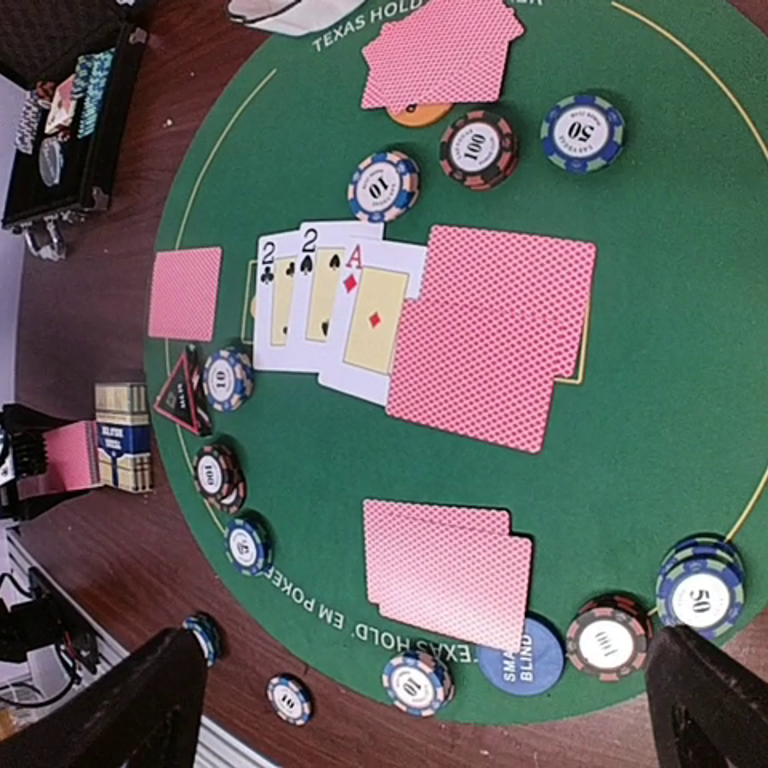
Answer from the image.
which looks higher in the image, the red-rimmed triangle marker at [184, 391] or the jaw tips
the red-rimmed triangle marker at [184, 391]
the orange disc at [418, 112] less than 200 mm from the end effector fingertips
no
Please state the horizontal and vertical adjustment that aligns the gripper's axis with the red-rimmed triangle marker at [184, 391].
172 mm left, 69 mm down
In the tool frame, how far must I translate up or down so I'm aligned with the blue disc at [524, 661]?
147 mm down
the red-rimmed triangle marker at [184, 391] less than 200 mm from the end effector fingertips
no
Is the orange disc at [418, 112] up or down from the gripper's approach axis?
up
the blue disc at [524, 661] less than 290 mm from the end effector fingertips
yes
